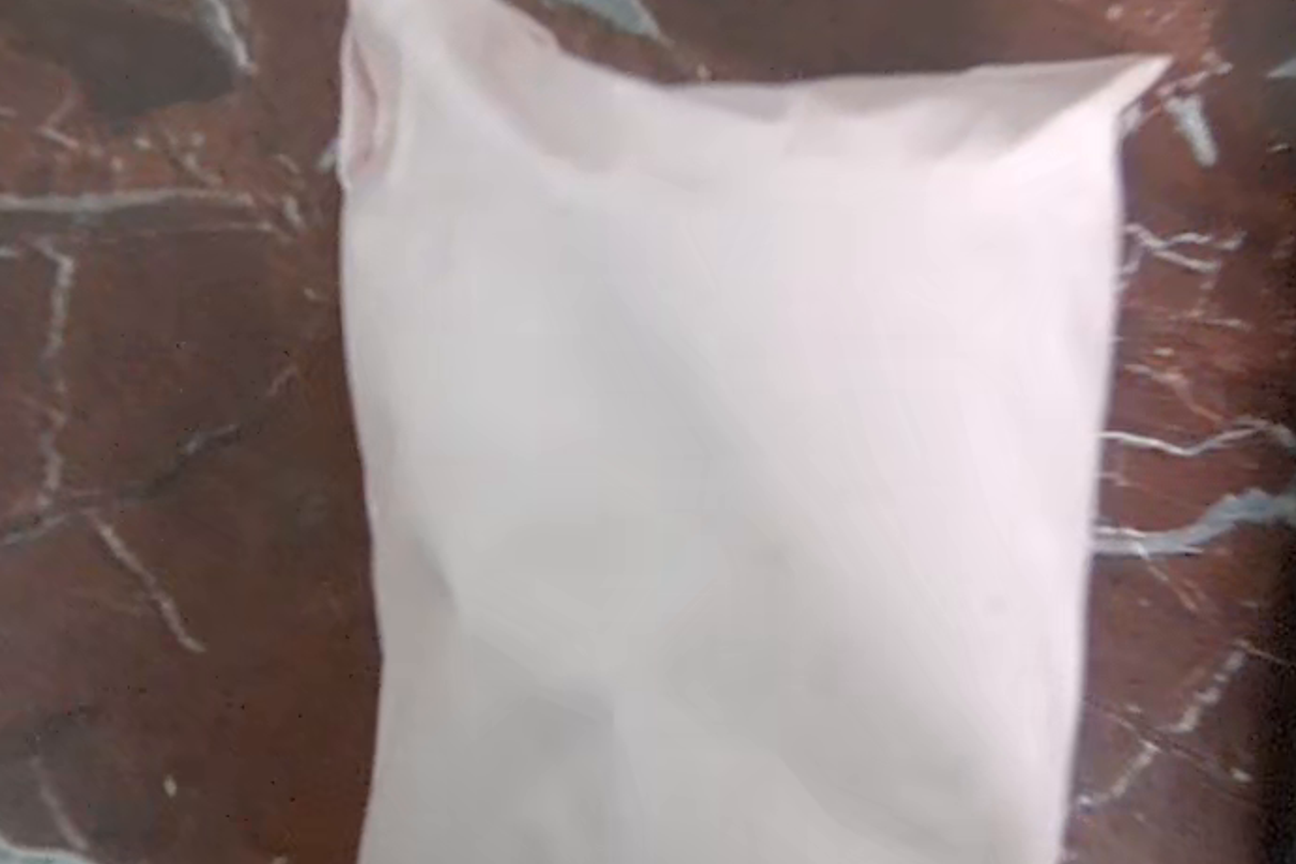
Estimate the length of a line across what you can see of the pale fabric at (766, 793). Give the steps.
Actual size: about 5.8 cm
Edges: (376, 759), (1061, 820)
Apparent size = sqrt((1061 - 376)^2 + (820 - 759)^2) = 688 px
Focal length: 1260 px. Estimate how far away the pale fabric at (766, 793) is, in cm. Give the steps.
Depth = focal length * actual size / apparent size = 1260 * 5.8 / 688 = 10.6 cm
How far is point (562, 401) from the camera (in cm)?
9.9
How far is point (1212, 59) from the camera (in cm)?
15.5
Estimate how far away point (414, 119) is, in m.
0.10
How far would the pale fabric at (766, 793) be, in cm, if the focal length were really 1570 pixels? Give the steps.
Depth = focal length * actual size / apparent size = 1570 * 5.8 / 688 = 13.2 cm
